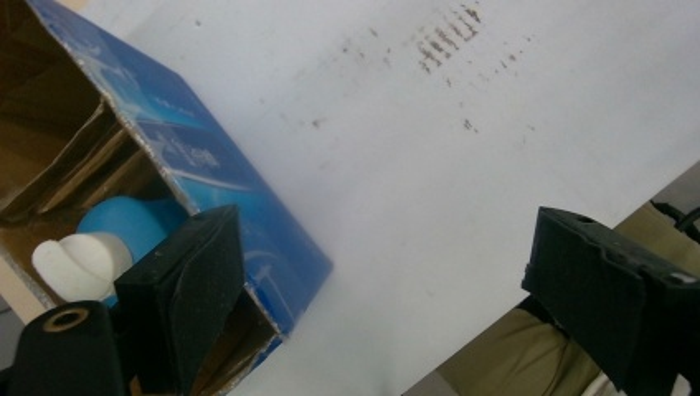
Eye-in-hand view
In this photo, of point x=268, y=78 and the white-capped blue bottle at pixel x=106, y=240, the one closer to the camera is the white-capped blue bottle at pixel x=106, y=240.
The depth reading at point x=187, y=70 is 354 millimetres.
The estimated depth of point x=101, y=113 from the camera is 190 millimetres.
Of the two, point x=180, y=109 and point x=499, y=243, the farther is point x=499, y=243.
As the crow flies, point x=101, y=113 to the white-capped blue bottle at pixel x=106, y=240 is 71 millimetres.
